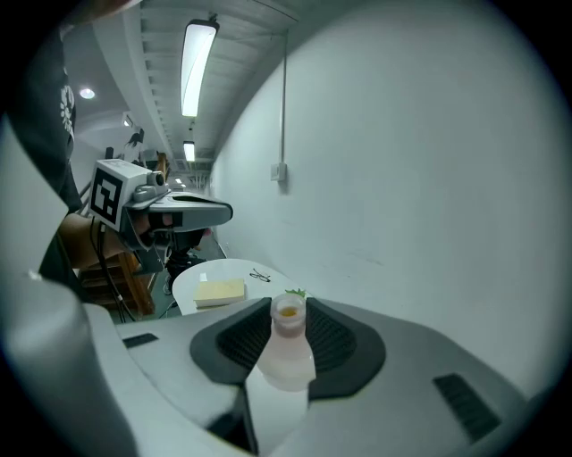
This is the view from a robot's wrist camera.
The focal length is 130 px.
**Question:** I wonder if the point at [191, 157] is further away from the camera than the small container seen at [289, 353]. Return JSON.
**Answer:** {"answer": true}

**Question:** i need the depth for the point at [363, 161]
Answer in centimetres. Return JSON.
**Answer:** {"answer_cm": 35.1}

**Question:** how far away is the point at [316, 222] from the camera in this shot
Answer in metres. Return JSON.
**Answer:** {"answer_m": 0.538}

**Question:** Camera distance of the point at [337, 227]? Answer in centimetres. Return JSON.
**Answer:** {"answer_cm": 46.1}

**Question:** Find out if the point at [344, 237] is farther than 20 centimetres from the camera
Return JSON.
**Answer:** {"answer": true}

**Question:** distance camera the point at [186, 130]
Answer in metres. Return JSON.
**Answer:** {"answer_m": 1.901}

